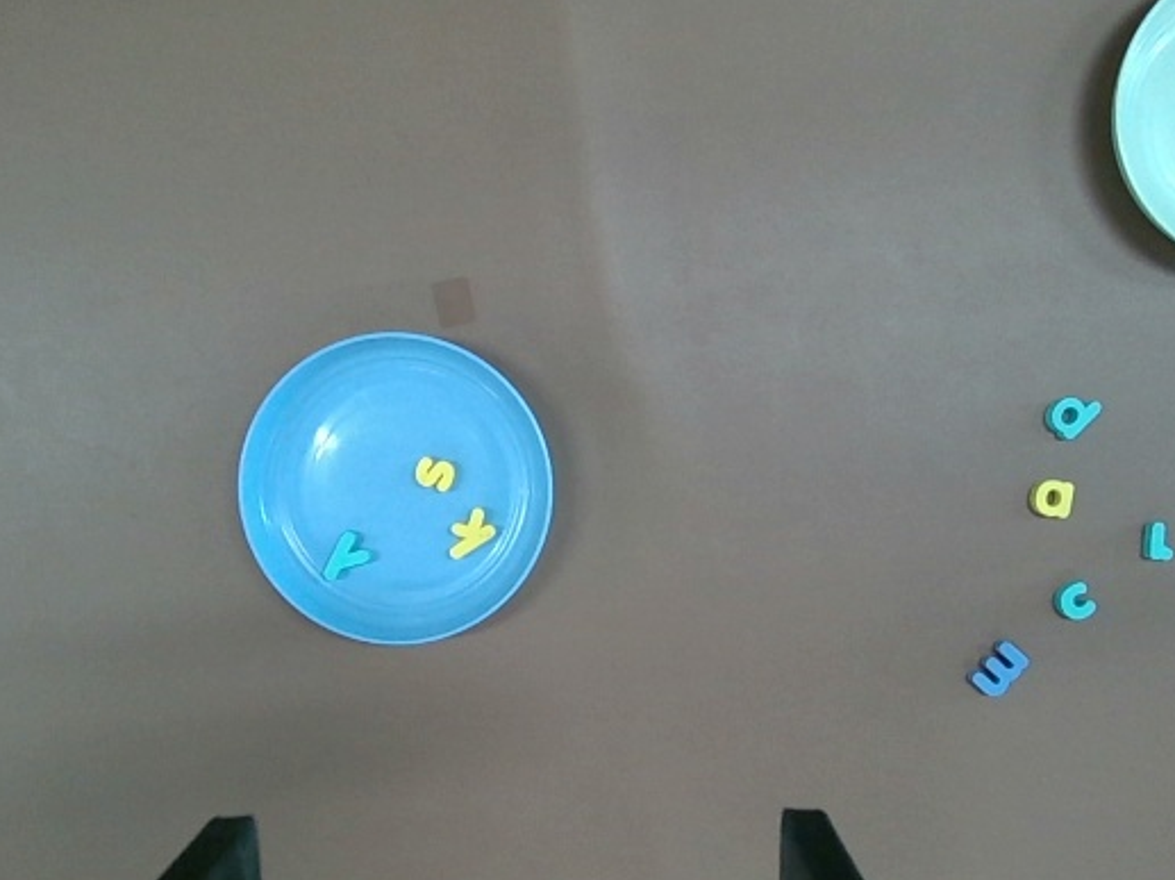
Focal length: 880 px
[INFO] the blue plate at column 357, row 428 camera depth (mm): 569
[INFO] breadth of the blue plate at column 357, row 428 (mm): 196
